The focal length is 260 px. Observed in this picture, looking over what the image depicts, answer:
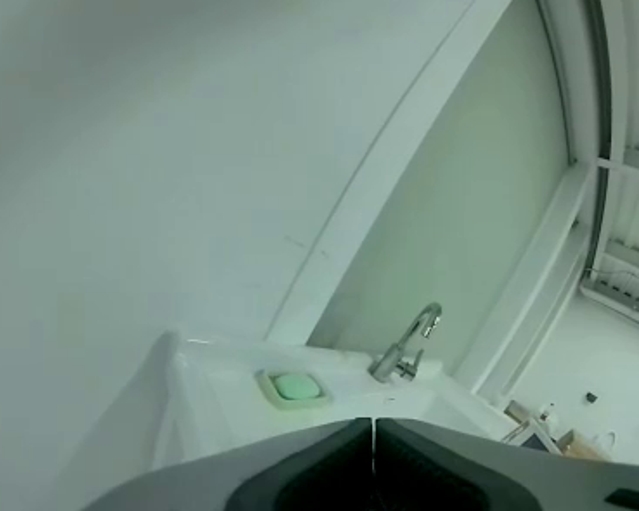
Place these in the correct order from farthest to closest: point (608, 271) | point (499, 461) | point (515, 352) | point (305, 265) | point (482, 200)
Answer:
point (608, 271)
point (515, 352)
point (482, 200)
point (305, 265)
point (499, 461)

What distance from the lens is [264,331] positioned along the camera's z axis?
1.531ft

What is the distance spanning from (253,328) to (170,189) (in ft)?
0.85

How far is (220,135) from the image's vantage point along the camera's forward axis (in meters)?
0.33

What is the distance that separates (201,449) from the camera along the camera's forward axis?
0.24m

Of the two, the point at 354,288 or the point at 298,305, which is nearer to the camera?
the point at 298,305

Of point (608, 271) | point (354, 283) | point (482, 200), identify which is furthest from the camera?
point (608, 271)

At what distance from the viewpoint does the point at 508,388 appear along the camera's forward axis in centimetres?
239.7

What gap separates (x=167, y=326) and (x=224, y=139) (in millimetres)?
281

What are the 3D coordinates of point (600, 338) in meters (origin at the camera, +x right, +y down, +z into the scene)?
(4.341, 1.179, 2.536)

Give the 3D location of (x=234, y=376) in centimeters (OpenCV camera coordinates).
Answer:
(-14.6, 19.6, 40.4)

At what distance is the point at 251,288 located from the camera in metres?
0.43

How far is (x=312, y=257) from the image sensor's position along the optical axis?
0.46 meters

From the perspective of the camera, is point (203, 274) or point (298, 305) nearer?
point (203, 274)

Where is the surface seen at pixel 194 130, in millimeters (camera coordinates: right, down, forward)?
(-159, -159, 315)

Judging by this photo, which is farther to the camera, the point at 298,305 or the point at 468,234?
the point at 468,234

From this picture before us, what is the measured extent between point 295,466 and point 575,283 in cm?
428.7

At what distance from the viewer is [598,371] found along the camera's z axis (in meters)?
2.40

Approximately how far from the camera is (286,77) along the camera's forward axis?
13.40 inches

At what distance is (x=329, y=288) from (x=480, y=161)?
794 millimetres

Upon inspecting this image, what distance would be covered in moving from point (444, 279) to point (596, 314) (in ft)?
13.91

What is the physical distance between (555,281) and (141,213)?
3.04m

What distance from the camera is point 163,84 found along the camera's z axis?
0.907 feet
